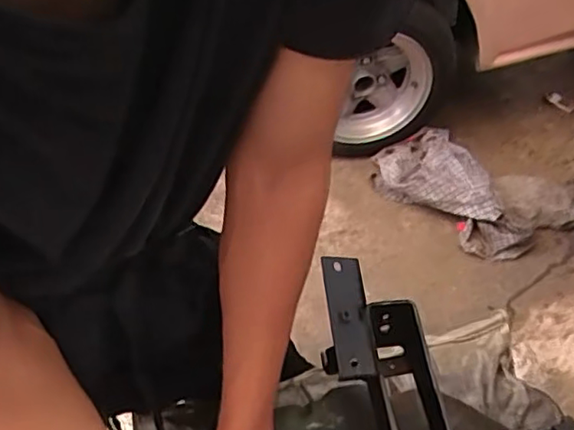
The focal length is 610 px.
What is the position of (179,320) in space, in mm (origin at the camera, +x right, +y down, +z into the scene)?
(-94, 93, 537)

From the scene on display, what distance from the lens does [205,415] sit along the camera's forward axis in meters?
0.749

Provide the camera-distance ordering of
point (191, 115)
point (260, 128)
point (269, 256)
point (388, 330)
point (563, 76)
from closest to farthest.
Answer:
point (191, 115)
point (260, 128)
point (269, 256)
point (388, 330)
point (563, 76)

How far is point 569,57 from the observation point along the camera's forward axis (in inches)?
82.55

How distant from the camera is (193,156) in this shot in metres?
0.359

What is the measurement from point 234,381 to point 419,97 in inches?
52.18

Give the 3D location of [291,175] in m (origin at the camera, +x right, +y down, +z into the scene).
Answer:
(0.003, -0.026, 0.410)

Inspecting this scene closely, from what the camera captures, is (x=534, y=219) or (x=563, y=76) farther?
(x=563, y=76)

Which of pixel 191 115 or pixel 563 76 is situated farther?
pixel 563 76

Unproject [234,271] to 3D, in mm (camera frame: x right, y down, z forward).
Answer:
(-39, 42, 453)

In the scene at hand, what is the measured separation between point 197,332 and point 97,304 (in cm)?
13.4

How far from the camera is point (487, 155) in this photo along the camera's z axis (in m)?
1.874

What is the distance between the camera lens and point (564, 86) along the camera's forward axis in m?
2.071

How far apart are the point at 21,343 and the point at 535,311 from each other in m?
1.344

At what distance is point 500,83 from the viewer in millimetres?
2074

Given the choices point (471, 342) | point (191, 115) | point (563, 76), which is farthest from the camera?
point (563, 76)

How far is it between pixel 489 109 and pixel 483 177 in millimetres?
480

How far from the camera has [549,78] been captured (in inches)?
82.48

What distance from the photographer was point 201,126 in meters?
0.336

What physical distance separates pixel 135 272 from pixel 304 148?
16.8cm

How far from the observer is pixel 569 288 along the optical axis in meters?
1.532

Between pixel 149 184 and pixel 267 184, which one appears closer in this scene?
pixel 149 184

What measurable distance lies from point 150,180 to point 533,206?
1.430 m
